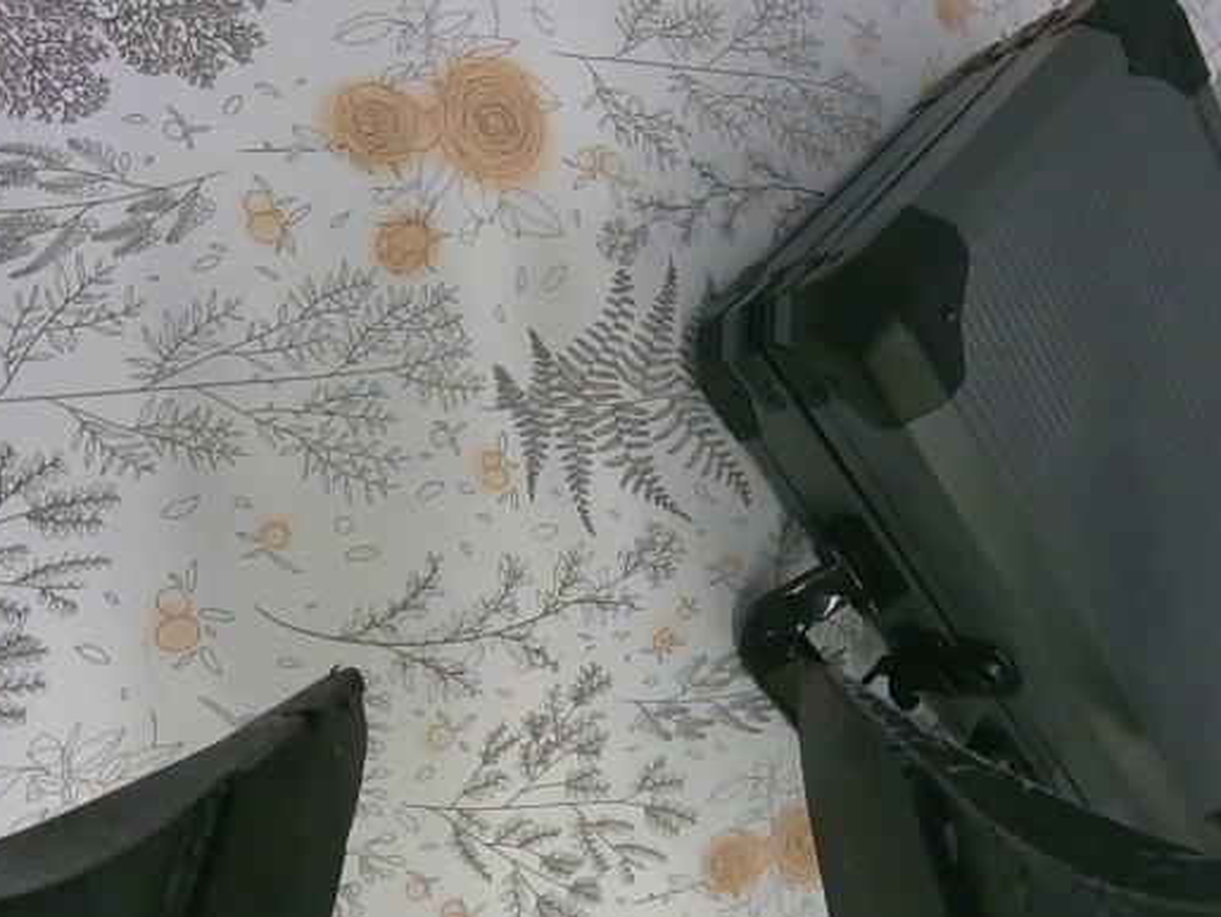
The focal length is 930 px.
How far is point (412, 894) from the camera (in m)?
0.327
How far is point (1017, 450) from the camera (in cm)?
31.1
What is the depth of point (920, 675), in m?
0.374
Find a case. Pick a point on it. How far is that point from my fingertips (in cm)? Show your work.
Where the fingertips would meet: pixel (578, 696), depth ≈ 14.9 cm
Case: pixel (1022, 369), depth ≈ 30.9 cm
Forward = object depth − fingertip depth = 30.9 − 14.9 = 16.0 cm
Right of the fingertips ≈ 14.6 cm
Down from the fingertips ≈ -8.8 cm
Distance = √(forward² + right² + down²) = √(16.0² + 14.6² + (-8.8)²) = 23.4 cm
